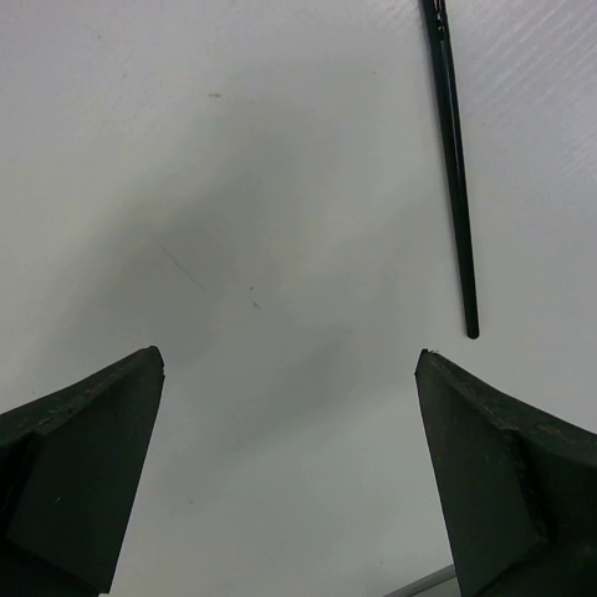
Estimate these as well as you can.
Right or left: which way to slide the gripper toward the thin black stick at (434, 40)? right
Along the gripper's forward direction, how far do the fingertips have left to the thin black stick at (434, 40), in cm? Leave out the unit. 10.0
